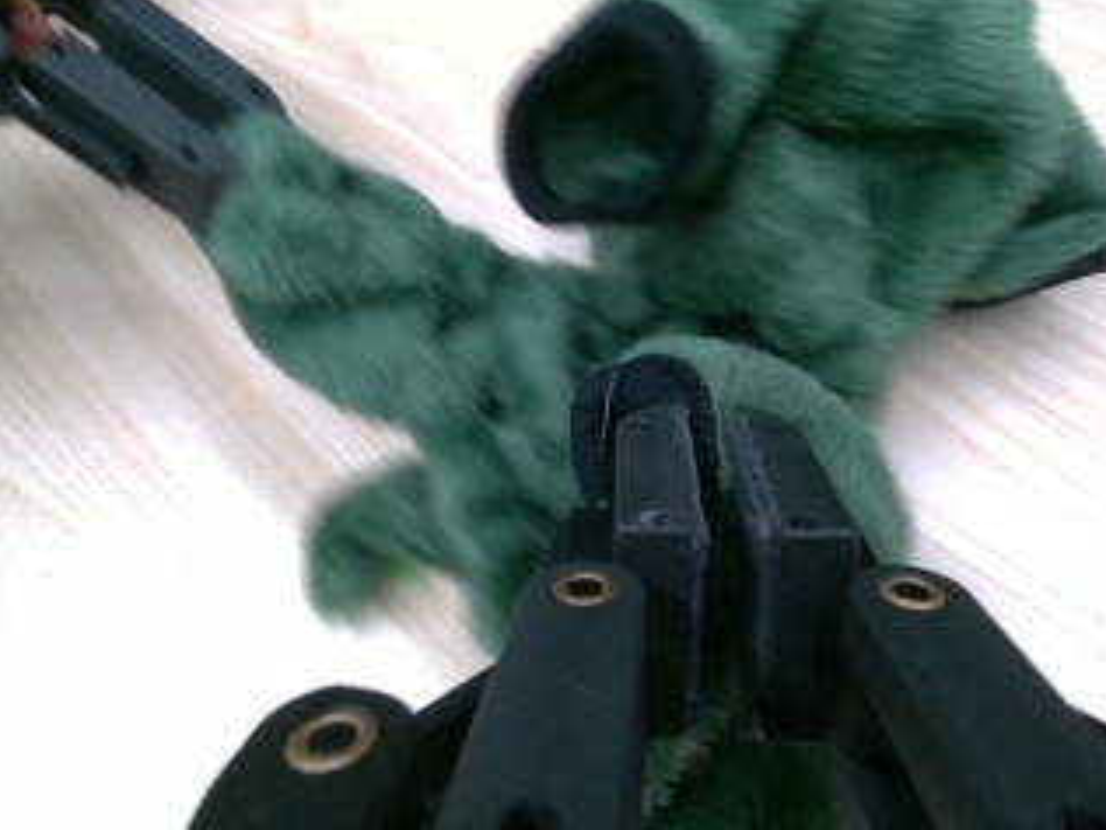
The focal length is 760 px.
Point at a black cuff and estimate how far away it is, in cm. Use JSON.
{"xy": [635, 33], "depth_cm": 10.4}
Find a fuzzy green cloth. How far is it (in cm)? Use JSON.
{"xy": [824, 159], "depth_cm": 13.0}
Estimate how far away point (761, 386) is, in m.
0.10
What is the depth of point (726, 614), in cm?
8.5
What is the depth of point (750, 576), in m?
0.08
